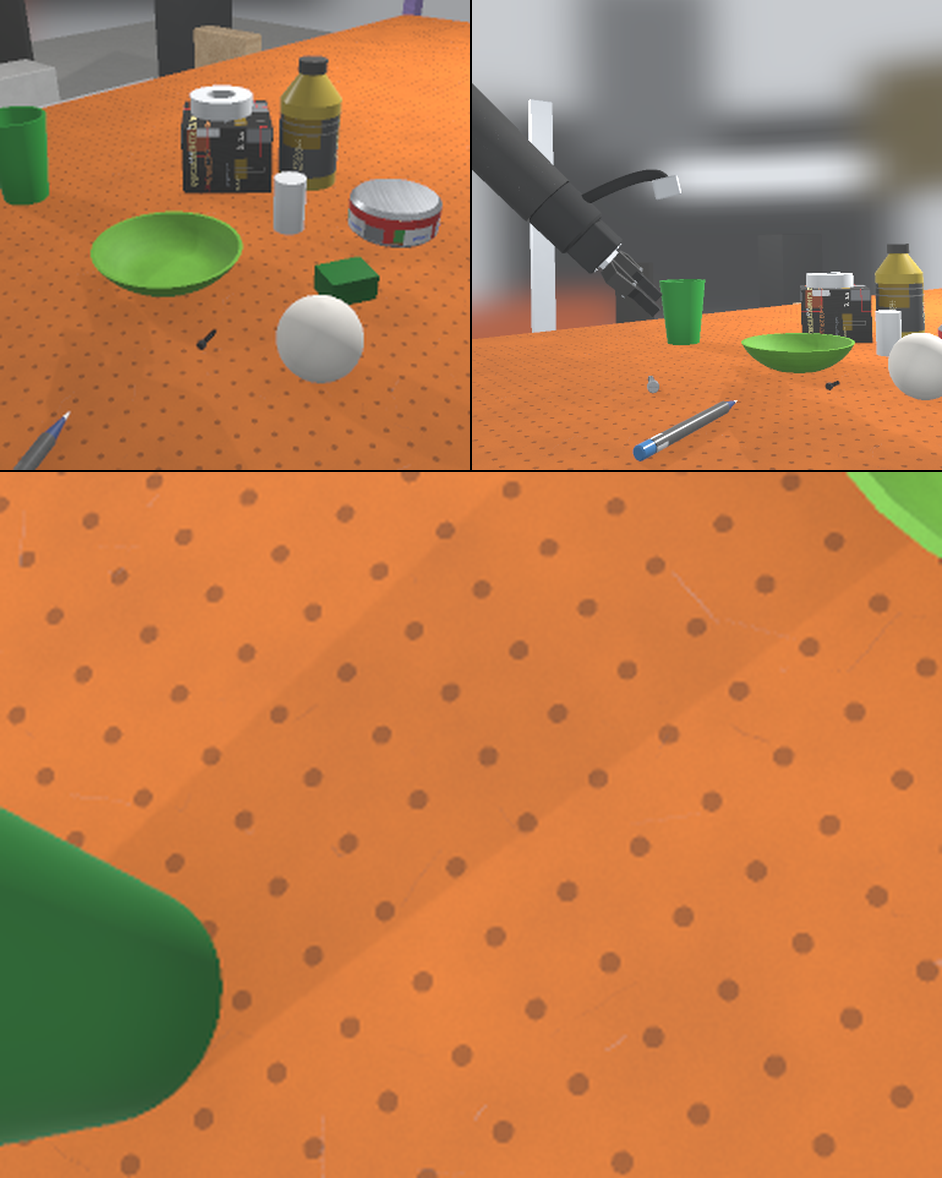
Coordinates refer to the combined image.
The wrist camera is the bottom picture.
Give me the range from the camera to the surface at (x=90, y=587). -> 25.6 centimetres
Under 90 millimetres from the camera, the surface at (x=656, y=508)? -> no
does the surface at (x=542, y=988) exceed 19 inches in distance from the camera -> no
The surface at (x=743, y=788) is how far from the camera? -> 19.7 centimetres
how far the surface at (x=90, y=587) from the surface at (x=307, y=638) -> 5.1 centimetres
